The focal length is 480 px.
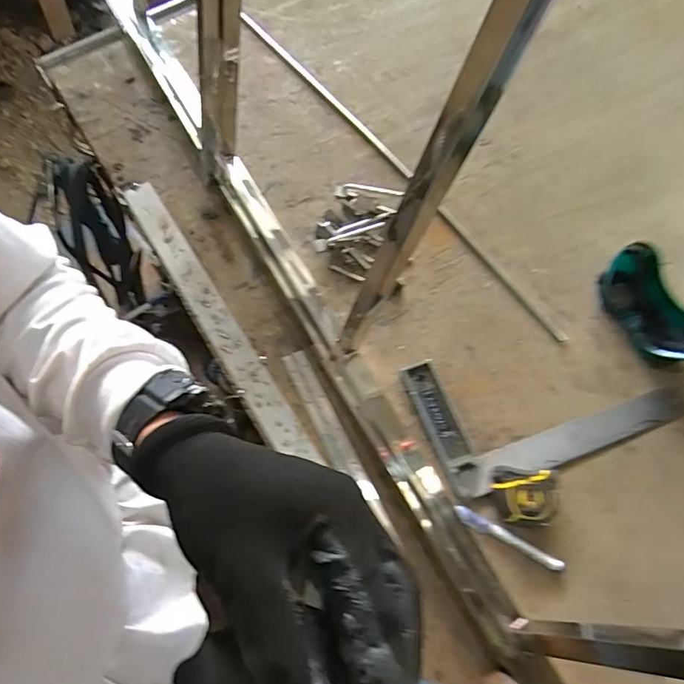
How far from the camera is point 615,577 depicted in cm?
59.9

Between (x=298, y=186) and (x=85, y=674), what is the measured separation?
70.0cm

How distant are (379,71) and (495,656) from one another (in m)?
0.918

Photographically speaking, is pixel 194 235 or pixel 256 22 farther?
pixel 256 22

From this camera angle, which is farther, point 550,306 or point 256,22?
point 256,22

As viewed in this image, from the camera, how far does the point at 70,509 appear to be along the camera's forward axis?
11.74 inches

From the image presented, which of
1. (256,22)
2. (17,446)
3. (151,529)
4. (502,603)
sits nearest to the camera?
(17,446)

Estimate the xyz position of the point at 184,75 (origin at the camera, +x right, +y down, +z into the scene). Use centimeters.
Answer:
(-27.7, -46.4, 83.2)

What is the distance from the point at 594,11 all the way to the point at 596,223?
1.934 feet

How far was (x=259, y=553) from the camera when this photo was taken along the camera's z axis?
0.196 metres

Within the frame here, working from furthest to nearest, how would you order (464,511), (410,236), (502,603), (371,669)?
(464,511) → (502,603) → (410,236) → (371,669)

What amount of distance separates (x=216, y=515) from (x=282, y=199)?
666mm

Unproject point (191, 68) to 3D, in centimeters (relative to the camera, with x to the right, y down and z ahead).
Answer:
(-27.4, -49.1, 86.0)

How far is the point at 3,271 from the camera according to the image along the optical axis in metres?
0.284

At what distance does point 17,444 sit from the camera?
10.06 inches

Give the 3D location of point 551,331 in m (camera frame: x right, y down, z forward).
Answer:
(0.303, -0.014, 0.735)

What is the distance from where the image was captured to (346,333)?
70.5 centimetres

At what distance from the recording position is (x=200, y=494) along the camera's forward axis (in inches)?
8.27

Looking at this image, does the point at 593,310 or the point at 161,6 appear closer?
the point at 593,310

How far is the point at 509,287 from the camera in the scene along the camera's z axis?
29.47 inches

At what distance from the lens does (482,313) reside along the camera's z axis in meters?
0.730

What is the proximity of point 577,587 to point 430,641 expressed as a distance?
18.8cm

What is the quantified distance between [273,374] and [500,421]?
12.51 inches
